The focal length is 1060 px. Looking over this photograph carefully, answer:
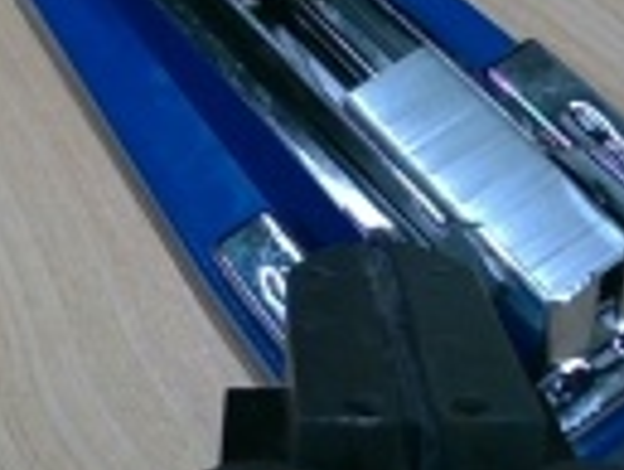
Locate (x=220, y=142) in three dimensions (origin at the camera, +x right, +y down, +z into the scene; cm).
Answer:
(-1.3, -1.3, 14.8)

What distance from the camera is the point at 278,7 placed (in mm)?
136

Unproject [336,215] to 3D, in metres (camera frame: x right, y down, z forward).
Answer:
(0.003, -0.002, 0.130)

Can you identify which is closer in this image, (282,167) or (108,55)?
(282,167)

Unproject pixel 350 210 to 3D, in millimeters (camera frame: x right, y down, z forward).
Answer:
(5, -3, 128)

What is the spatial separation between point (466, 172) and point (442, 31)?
0.142 ft

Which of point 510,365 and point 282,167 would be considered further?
point 282,167

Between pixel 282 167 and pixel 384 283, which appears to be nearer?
pixel 384 283

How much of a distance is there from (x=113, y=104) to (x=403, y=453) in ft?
0.322

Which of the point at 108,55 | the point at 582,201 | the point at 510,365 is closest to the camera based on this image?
the point at 510,365

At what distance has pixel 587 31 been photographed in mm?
165

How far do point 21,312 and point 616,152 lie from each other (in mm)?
86

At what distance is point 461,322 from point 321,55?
0.055m

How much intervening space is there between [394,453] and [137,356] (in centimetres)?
7.9

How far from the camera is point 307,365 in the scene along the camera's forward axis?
0.081 m

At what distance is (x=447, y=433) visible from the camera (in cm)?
7.3

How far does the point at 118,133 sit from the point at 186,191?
0.056 ft

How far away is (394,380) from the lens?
0.079 meters

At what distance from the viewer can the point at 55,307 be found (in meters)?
0.153

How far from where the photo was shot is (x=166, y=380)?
0.473 feet

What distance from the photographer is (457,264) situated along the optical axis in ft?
0.371

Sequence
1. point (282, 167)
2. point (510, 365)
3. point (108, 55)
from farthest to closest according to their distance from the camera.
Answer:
point (108, 55)
point (282, 167)
point (510, 365)

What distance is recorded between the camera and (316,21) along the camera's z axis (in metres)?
0.134
